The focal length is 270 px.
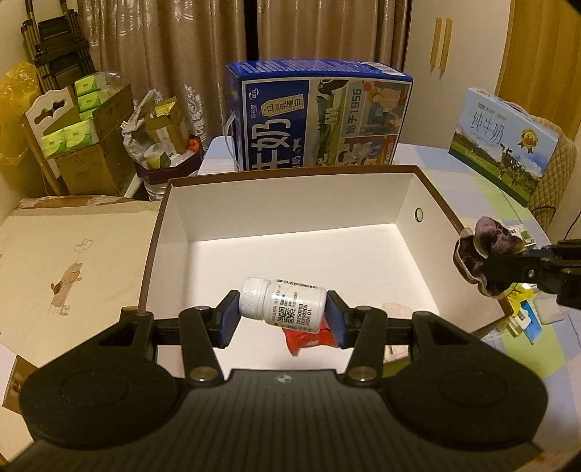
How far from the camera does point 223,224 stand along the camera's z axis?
38.3 cm

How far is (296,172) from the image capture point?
1.110ft

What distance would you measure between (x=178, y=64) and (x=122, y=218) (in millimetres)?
995

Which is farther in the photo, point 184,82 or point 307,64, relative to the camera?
point 184,82

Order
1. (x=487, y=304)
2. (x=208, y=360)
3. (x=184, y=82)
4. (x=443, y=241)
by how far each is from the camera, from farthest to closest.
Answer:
(x=184, y=82), (x=443, y=241), (x=487, y=304), (x=208, y=360)

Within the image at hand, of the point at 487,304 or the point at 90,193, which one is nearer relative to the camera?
the point at 487,304

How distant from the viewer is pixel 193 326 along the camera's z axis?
90 millimetres

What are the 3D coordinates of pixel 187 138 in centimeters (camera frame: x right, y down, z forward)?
(-41.5, -39.4, 106.9)

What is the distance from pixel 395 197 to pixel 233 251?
0.849 ft

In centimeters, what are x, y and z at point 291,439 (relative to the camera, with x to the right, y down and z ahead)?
(0.1, 3.9, 3.9)

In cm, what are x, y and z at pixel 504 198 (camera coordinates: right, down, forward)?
(55.7, -7.9, 51.4)

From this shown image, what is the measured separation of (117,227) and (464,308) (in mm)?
978

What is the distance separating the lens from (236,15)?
1025 millimetres

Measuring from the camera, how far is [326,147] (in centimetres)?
40.7

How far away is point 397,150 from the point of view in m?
0.631

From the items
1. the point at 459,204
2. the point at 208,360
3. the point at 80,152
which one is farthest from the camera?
the point at 80,152

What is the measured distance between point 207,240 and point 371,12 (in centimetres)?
136.0

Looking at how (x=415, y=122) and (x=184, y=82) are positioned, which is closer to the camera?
(x=415, y=122)

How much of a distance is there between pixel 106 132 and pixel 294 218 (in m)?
0.908

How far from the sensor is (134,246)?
2.491 feet

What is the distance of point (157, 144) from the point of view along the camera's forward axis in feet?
3.127

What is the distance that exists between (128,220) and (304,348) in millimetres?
808

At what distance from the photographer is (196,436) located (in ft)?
0.127
